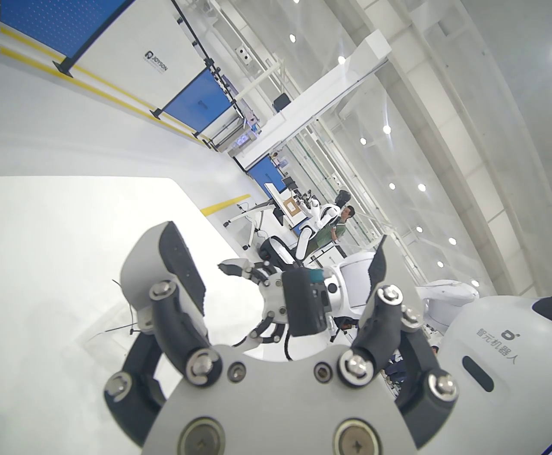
Q: distance camera pixel (378, 351)
Use m.
A: 0.07 metres
Q: Could you estimate how far pixel (217, 140) is from the camera in m?
A: 4.60 metres
Q: Of pixel (487, 152) and pixel (302, 114), which has the smaller depth?
A: pixel (487, 152)
